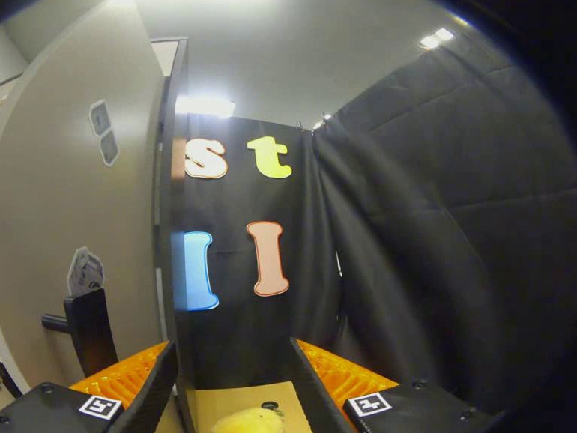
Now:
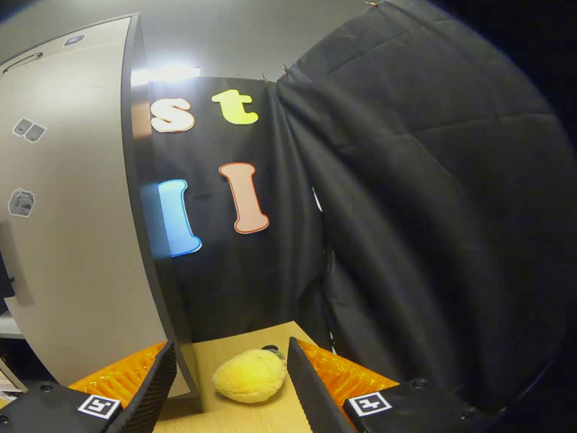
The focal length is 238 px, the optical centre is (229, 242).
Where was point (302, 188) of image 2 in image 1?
[326, 253]
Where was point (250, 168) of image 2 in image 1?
[278, 229]
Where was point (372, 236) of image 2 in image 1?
[390, 308]
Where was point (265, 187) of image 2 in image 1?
[290, 250]
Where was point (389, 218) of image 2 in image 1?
[410, 292]
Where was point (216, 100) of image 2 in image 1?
[251, 146]
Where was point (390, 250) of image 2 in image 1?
[406, 324]
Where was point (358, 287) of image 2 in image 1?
[367, 354]
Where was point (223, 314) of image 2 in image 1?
[228, 369]
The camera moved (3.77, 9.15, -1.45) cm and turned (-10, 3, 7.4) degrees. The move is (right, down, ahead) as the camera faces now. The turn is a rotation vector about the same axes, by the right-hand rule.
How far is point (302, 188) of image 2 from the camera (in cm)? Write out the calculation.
Match in image 1: (326, 253)
Lens distortion: too large to triangulate
Depth ≈ 100.9 cm
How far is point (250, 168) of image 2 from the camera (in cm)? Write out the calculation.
Match in image 1: (278, 229)
Lens distortion: too large to triangulate
Depth ≈ 95.1 cm
